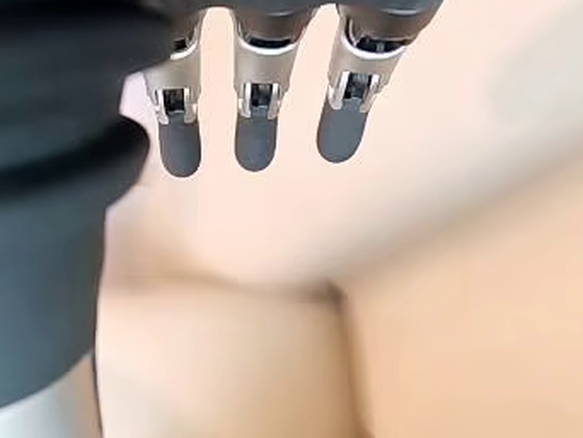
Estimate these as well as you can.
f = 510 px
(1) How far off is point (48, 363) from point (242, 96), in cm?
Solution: I'd say 12.8 cm.
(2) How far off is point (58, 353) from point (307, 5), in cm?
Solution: I'd say 6.1 cm.
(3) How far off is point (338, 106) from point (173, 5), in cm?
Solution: I'd say 10.9 cm.
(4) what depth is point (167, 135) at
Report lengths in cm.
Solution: It's 16.8 cm away.
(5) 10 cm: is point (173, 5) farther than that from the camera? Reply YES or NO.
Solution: NO
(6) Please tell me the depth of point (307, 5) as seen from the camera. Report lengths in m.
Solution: 0.079 m.
